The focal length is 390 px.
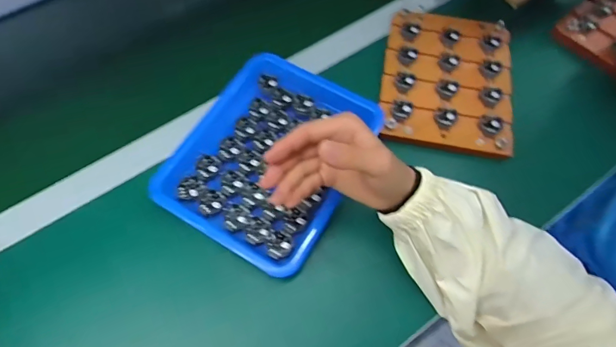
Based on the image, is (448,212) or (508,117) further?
(508,117)

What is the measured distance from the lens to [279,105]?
17.88 inches

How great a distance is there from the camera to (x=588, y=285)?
0.329 meters

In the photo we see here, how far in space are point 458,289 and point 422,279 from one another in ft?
0.111

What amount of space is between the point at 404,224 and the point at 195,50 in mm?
640

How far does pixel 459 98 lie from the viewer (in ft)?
1.592

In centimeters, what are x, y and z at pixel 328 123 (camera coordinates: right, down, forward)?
(1.6, -4.1, 31.9)

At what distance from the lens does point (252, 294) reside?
0.455 meters

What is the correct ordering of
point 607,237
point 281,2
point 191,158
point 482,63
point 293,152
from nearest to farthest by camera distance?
1. point 293,152
2. point 191,158
3. point 482,63
4. point 607,237
5. point 281,2

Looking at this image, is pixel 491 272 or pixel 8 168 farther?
pixel 8 168

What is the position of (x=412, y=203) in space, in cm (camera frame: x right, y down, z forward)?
(8.9, 2.5, 33.5)

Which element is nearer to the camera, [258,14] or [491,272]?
[491,272]

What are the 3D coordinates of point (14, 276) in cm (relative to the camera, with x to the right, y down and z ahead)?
(-28.5, 10.0, 38.2)

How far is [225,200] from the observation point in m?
0.409

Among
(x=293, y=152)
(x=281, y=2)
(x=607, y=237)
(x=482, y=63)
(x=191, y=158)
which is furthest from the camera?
(x=281, y=2)

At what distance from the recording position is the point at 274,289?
452 mm

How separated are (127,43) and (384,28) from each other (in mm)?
530

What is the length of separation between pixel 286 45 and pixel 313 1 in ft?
0.332

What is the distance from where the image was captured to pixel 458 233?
1.101 ft

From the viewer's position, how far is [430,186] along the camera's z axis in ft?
1.108

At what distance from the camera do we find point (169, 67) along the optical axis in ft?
2.662

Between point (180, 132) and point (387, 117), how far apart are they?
0.238 metres

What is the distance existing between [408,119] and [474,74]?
0.112 metres
